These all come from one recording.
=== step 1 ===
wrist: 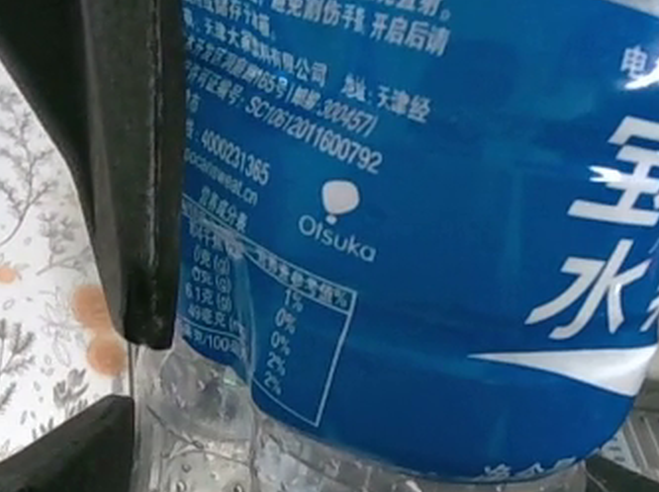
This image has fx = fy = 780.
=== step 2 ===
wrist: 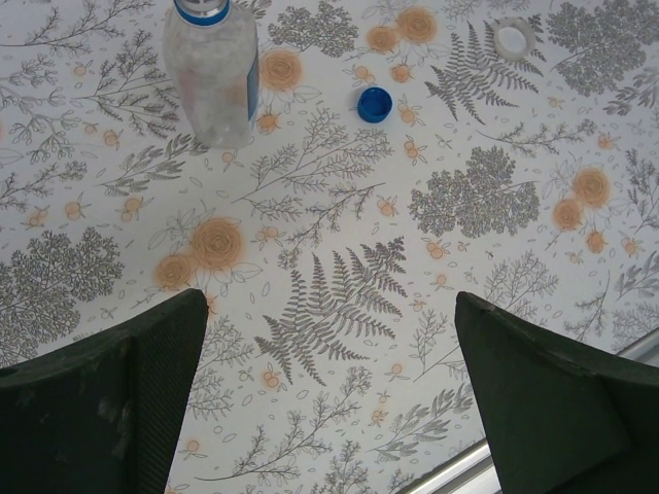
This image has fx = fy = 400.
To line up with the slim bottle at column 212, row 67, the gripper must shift left.
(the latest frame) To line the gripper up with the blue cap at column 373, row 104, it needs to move 4 centimetres to the right.
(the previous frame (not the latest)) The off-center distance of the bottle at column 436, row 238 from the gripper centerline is 1 centimetre to the right.
